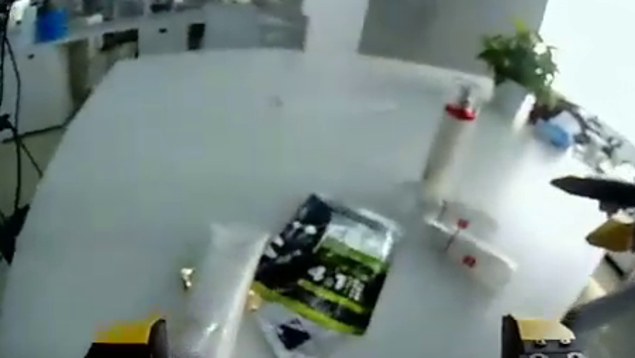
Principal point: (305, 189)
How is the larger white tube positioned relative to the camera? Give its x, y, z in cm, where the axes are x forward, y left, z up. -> (19.4, 7.9, -8.6)
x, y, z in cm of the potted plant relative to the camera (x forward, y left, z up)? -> (81.9, -69.9, 45.8)
